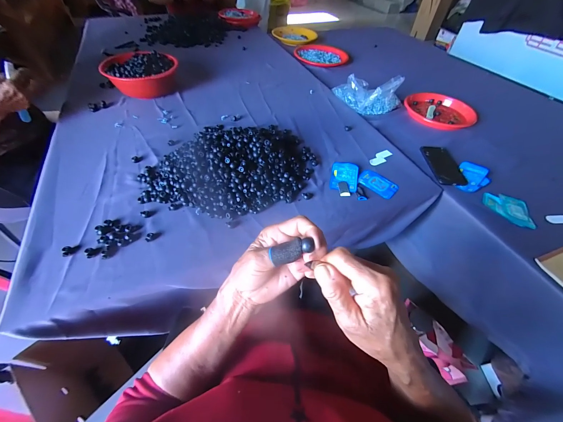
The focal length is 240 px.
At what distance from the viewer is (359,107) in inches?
32.95

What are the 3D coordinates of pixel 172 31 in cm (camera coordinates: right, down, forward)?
(-55.9, -92.5, 125.9)

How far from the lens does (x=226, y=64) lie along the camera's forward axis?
103.8 cm

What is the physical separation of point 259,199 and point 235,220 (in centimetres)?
7.3

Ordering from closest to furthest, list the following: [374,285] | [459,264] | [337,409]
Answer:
[374,285]
[337,409]
[459,264]

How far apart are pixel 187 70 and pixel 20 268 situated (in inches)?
33.56

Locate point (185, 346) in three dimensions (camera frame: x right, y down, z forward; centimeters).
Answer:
(-11.3, 16.1, 28.9)

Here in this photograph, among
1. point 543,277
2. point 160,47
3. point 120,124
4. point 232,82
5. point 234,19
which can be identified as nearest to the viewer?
point 543,277

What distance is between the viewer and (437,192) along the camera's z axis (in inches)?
24.48

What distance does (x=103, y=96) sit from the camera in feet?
2.726

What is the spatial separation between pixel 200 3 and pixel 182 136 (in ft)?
4.322

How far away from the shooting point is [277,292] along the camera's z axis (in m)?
0.275

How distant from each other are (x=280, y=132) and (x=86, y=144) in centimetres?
53.8

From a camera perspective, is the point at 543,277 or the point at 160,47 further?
the point at 160,47

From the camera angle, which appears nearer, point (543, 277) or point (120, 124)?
point (543, 277)

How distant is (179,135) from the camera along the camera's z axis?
70.9 cm

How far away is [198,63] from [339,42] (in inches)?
29.07

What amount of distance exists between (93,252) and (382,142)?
2.500 ft

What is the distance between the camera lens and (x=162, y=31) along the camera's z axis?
1.264m

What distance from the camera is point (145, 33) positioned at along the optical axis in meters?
1.257

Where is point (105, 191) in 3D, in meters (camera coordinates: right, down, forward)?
(-0.404, -0.046, 0.564)

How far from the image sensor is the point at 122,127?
728mm

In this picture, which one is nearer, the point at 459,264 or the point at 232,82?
the point at 459,264
